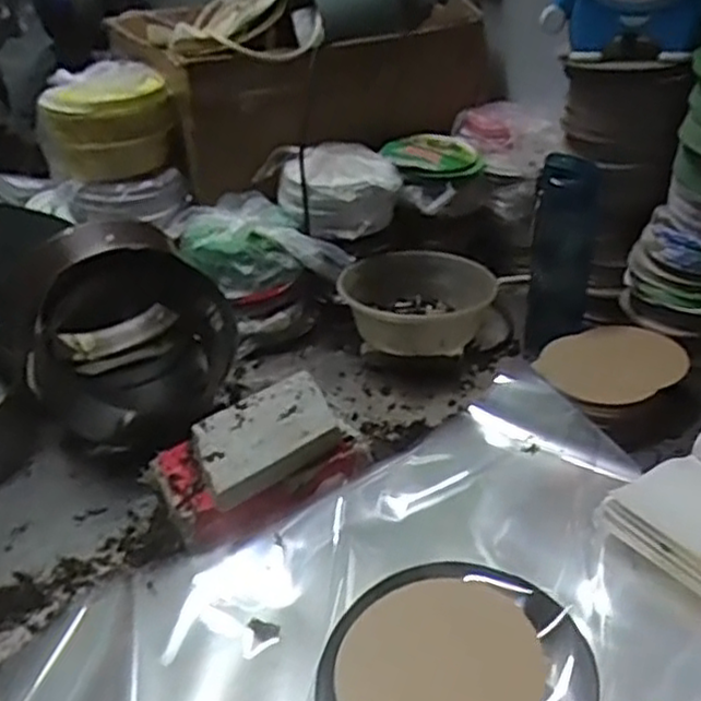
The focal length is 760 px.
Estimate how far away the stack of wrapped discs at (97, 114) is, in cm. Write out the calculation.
Edges: (37, 121), (174, 121)
Physical span ≈ 18.3 cm
Span in pixels = 174 - 37 = 137 px
Distance = focal length * physical span / span in pixels = 760 * 18.3 / 137 = 101.5 cm
